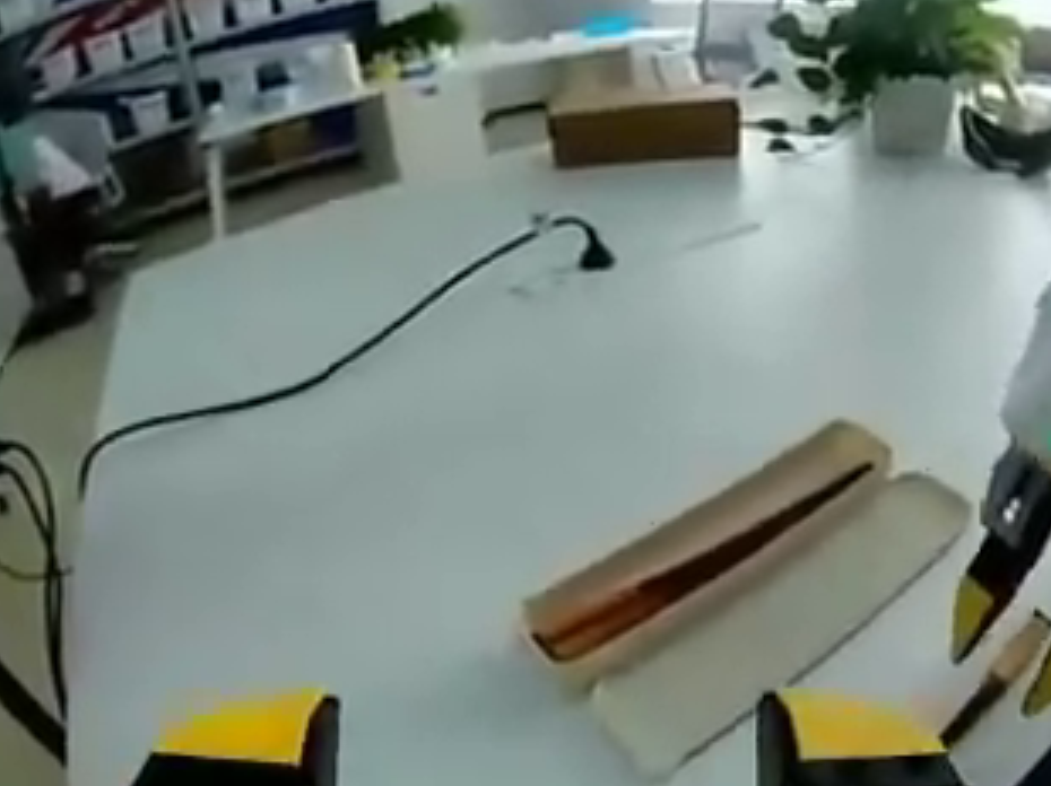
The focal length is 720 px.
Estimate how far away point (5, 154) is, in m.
2.765
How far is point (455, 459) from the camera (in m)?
0.487
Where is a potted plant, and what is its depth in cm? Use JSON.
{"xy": [896, 32], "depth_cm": 91.3}
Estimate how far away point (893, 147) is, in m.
1.024
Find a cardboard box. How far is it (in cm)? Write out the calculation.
Position in the image: (595, 123)
Opposite edges: (550, 125), (740, 125)
Size in the image = 740 - 550 = 190 px
Actual size ≈ 29.6 cm
Distance = focal length · actual size / size in the image = 720 · 29.6 / 190 = 112.2 cm
